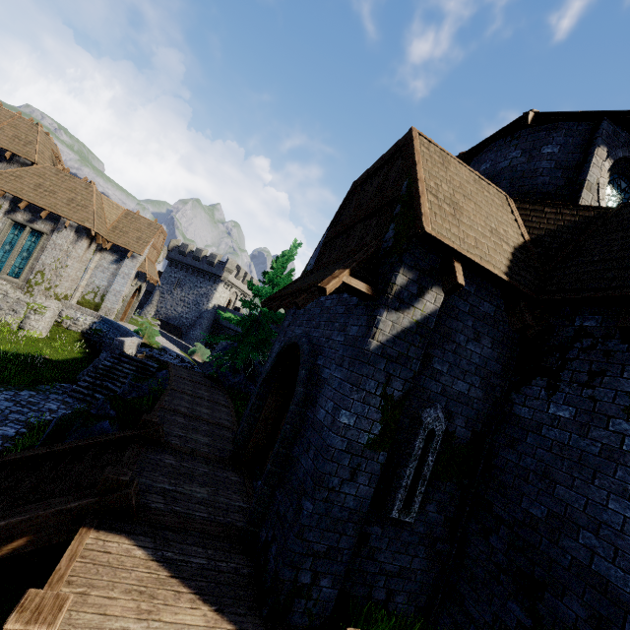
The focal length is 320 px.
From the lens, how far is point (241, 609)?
4289 mm

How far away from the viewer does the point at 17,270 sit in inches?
810

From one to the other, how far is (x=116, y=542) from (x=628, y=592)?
644 cm

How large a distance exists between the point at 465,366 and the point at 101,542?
620 cm

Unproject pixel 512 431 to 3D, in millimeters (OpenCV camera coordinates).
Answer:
(3373, 1993, 5383)

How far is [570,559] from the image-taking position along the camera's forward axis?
405 cm

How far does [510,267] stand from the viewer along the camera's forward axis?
18.4ft

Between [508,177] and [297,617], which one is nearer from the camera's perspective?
[297,617]

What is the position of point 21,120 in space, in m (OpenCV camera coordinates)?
(-22.36, -14.79, 23.97)

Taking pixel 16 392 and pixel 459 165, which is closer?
pixel 459 165

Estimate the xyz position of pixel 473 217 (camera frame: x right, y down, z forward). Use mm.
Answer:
(3014, -1857, 5973)

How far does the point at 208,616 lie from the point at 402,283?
518cm

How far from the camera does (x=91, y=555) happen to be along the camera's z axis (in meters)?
4.18

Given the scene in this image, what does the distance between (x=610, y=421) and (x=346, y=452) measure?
3.59 metres

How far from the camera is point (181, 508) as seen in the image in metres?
5.89

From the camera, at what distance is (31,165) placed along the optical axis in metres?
23.1

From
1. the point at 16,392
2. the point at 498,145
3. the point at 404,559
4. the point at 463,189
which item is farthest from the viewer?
the point at 16,392

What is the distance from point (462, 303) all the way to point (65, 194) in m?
26.8

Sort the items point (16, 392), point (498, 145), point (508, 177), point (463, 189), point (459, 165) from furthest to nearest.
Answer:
point (16, 392) → point (498, 145) → point (508, 177) → point (459, 165) → point (463, 189)

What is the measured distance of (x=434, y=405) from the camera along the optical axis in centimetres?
533

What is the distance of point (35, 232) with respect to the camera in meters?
20.9

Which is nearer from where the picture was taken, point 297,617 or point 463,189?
point 297,617

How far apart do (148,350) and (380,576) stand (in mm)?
19472
